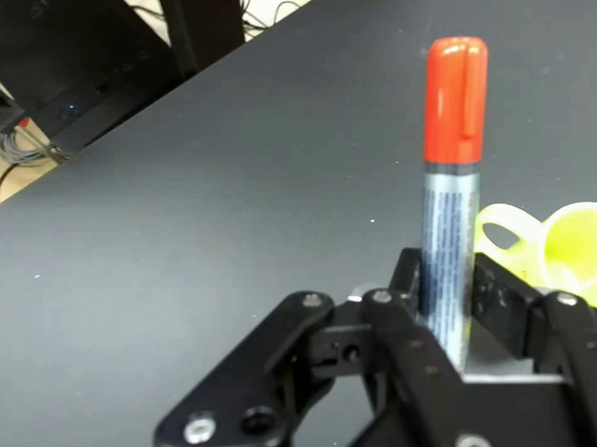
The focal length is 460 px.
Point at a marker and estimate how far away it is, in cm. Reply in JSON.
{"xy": [459, 53], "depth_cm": 13.5}
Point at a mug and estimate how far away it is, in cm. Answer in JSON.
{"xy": [586, 253], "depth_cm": 34.6}
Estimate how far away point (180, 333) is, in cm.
33.4
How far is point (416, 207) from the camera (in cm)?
39.7
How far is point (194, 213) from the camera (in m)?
0.369
